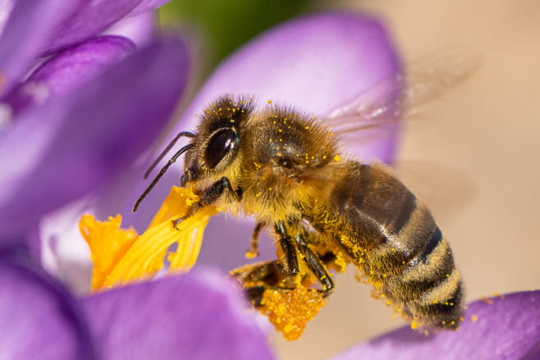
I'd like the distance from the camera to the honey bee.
Looks like 5.6 cm.
